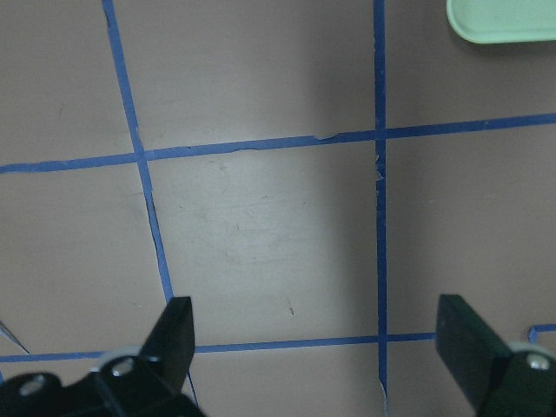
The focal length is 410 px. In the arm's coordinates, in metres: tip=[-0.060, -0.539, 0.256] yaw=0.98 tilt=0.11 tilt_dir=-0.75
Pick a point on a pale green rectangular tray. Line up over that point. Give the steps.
Pale green rectangular tray: pixel (479, 21)
Going straight down, the gripper lands at: (306, 164)
Offset right in the picture ≈ 0.154 m
Offset up in the picture ≈ 0.127 m
Picture right, in the arm's axes = (cos(yaw), sin(yaw)) = (cos(0.98), sin(0.98)) = (0.557, 0.830)
Picture up, in the arm's axes = (-sin(yaw), cos(yaw)) = (-0.830, 0.557)
Move = offset right × picture right + offset up × picture up = 0.154 × (0.557, 0.830) + 0.127 × (-0.830, 0.557) = (-0.020, 0.199) m
Goal = tip + move = (-0.060, -0.539) + (-0.020, 0.199) = (-0.080, -0.340) m
Length of the move = √((-0.020)² + 0.199²) = 0.200 m
Lined up already (within 0.02 m)? 0.200 ≥ 0.02, so no
